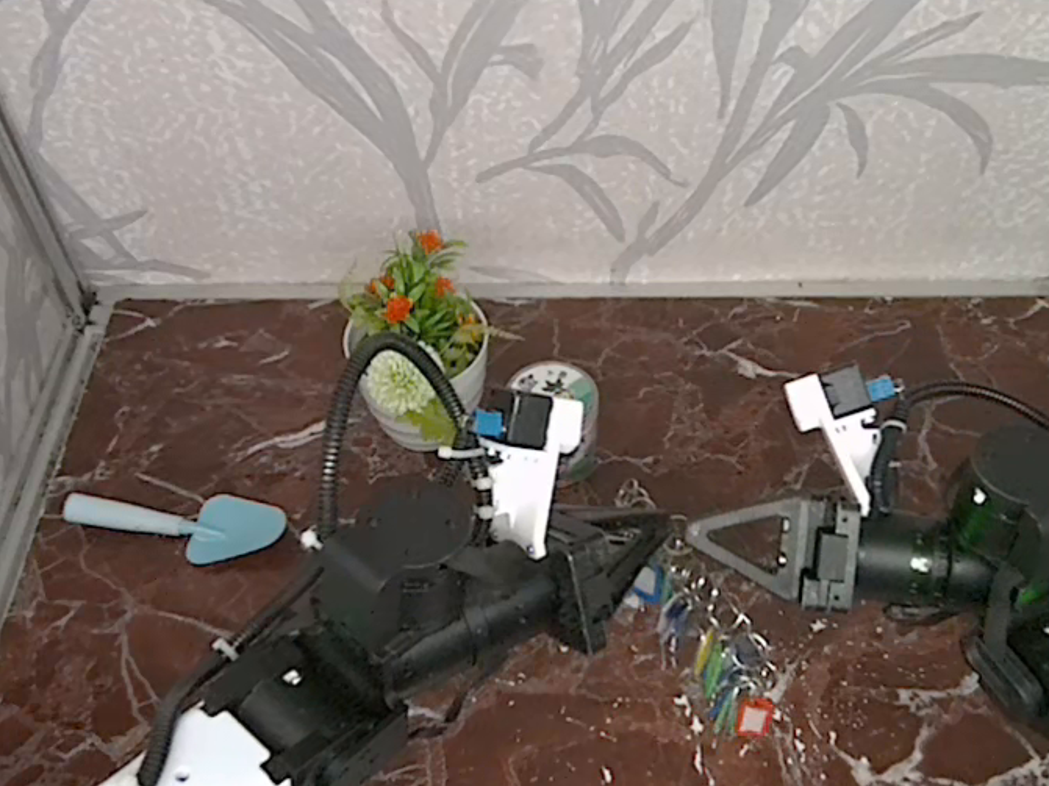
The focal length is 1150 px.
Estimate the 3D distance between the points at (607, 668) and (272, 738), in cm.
46.0
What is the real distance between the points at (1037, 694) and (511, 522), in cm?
30.2
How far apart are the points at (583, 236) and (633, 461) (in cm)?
27.6
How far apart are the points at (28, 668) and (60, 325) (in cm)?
45.2
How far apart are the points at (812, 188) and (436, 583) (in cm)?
77.2
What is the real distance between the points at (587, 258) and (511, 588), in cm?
67.3
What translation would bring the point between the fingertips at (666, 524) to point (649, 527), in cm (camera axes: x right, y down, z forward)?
-1.2, 0.0, -1.3
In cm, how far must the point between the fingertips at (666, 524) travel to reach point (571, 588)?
10.8
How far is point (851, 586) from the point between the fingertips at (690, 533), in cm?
10.9
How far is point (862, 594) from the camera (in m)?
0.692
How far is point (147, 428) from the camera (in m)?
1.128
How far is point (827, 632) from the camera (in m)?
0.984
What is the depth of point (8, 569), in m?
1.047
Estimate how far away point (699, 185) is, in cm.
119.2
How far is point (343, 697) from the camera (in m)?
0.569
